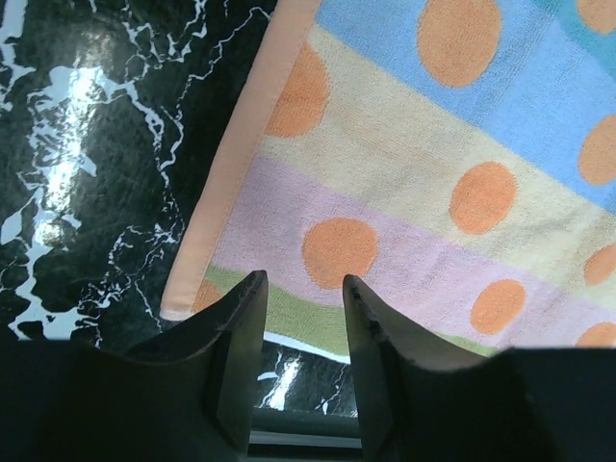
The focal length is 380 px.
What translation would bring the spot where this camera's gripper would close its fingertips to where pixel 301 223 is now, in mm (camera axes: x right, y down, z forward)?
(-2, -25, 45)

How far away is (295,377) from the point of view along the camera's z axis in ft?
0.783

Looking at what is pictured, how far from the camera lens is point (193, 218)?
17.6 cm

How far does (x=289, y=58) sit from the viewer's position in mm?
159

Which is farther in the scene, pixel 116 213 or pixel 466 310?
pixel 466 310

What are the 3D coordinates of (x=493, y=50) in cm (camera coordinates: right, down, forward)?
(9.0, -9.1, 18.3)

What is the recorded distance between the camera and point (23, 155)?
14.7 cm

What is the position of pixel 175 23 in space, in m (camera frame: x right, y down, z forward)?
(-0.051, -0.081, 0.143)

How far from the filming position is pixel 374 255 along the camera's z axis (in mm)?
215

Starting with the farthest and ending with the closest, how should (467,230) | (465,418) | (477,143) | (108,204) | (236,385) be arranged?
(467,230) > (477,143) > (108,204) > (236,385) > (465,418)

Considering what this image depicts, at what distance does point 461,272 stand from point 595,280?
13.1 centimetres

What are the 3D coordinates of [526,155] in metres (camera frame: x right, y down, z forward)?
(0.124, -0.045, 0.214)

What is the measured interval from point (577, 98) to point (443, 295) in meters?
0.136

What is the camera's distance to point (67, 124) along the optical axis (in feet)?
0.481

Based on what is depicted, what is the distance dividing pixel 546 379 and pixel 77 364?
0.139 feet

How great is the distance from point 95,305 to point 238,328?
0.124 metres

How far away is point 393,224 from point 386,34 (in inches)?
3.77

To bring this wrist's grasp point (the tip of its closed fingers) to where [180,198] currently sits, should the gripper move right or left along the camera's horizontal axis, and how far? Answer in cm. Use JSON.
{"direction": "left", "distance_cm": 5.7}

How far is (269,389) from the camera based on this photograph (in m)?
0.237

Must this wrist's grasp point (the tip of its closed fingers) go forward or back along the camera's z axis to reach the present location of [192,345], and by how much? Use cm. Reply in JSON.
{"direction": "back", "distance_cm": 7.3}

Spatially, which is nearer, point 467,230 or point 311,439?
point 467,230

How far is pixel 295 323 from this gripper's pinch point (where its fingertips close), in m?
0.076

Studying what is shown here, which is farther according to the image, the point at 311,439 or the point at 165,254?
the point at 311,439

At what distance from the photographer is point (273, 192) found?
0.599 feet

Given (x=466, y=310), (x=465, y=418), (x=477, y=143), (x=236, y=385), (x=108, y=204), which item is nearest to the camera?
(x=465, y=418)

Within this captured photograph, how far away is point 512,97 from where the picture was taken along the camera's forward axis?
7.72 inches
